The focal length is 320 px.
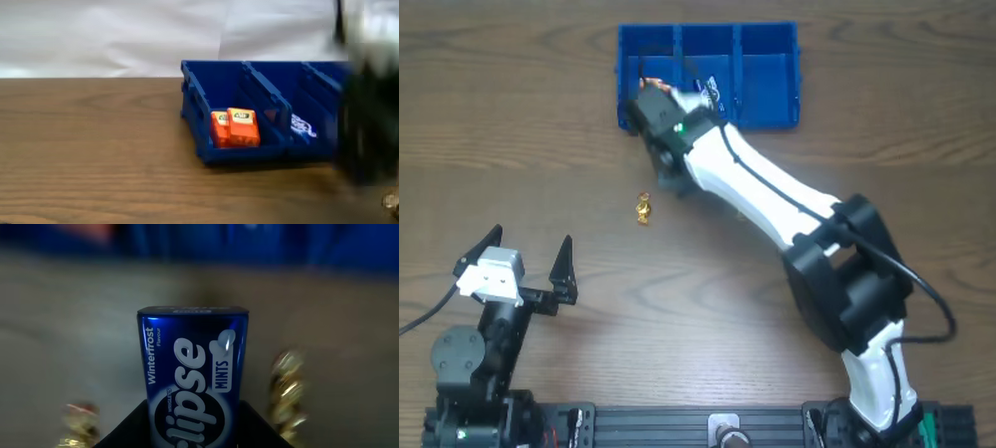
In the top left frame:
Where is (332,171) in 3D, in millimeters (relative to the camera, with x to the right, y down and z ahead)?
(164, 75, 419)

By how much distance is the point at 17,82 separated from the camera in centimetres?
54.3

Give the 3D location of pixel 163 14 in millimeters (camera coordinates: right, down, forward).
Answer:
(-63, -167, 560)

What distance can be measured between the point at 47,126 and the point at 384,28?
0.40 meters

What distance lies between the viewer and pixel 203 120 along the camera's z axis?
399mm

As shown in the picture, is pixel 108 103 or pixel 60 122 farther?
pixel 108 103

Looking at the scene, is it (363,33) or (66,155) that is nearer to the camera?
(363,33)

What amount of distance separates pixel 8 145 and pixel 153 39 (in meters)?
0.30

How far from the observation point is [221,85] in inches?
19.88

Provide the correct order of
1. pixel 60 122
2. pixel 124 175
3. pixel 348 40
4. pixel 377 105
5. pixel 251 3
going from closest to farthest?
pixel 377 105
pixel 348 40
pixel 124 175
pixel 60 122
pixel 251 3

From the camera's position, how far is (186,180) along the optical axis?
0.37 meters

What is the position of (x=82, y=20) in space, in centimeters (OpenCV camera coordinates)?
(-19.9, -15.5, 53.6)

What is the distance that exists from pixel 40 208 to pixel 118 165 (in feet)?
0.33

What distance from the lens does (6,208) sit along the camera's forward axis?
0.984ft

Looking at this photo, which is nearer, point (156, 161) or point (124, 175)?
point (124, 175)

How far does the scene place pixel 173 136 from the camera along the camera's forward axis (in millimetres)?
448

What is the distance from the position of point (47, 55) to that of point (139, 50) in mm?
164

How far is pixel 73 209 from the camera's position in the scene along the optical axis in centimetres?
31.1

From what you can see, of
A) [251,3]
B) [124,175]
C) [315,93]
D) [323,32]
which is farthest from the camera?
[323,32]

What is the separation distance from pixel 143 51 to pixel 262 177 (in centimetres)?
32.3

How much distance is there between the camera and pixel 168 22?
1.866ft

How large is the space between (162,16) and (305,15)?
10.39 inches

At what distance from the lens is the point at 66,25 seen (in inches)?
21.01
